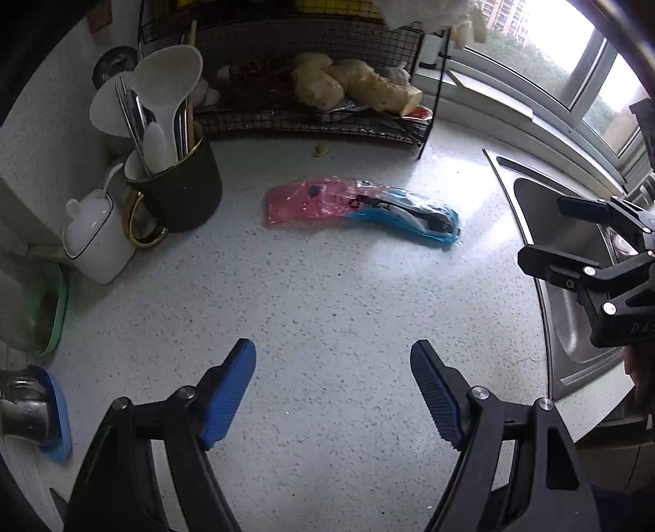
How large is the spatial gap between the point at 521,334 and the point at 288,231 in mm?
287

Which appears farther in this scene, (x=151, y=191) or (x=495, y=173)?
(x=495, y=173)

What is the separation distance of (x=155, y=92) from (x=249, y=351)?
0.201 m

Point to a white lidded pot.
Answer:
[94,242]

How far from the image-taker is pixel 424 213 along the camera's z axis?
0.248 metres

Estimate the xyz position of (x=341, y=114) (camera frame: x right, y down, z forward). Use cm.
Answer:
(1.4, -20.0, 26.8)

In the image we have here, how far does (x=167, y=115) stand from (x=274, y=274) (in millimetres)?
174

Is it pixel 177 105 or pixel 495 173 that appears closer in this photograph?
pixel 177 105

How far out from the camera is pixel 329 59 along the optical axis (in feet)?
0.705

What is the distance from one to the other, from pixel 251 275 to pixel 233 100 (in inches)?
8.90

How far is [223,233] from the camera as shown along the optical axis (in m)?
0.245

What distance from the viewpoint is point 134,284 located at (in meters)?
0.213

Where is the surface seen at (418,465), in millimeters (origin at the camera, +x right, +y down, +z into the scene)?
(79, 172, 166)

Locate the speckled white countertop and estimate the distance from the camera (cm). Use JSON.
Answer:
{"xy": [327, 310], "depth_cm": 22.1}

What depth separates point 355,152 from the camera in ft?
1.012

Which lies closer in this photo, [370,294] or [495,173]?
[370,294]

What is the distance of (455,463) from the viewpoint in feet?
0.541

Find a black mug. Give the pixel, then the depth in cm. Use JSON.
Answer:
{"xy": [179, 192], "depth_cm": 19.1}

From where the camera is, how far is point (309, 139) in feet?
1.032

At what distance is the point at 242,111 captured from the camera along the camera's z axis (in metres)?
0.256
